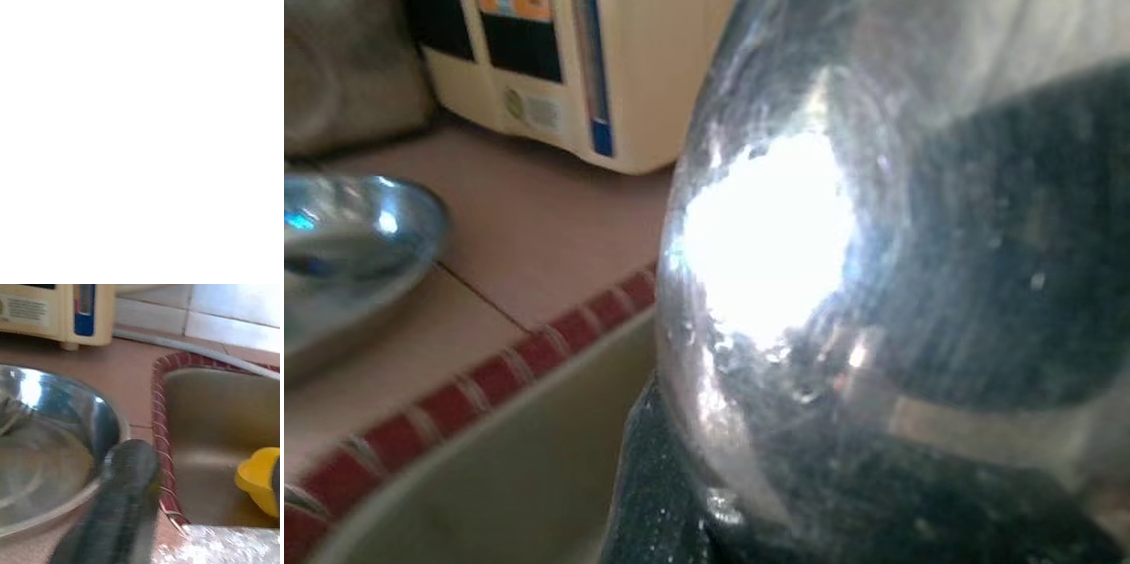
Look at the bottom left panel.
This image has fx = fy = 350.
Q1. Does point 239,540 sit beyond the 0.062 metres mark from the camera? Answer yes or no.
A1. yes

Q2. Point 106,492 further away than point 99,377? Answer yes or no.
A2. no

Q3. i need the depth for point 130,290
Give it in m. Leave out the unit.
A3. 0.478

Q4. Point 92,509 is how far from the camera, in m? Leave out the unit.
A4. 0.072

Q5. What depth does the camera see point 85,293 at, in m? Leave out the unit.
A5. 0.325

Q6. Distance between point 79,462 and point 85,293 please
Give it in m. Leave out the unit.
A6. 0.174

